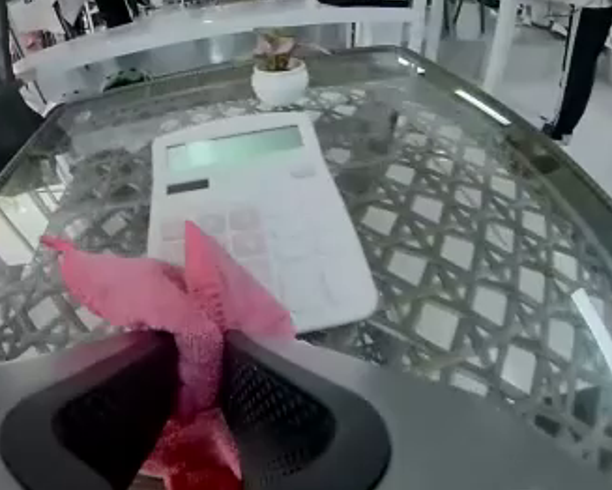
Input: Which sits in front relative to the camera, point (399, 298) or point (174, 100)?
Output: point (399, 298)
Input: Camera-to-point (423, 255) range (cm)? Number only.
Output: 19.9
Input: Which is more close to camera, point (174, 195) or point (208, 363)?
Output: point (208, 363)
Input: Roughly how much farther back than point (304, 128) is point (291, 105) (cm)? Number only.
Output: 12.8
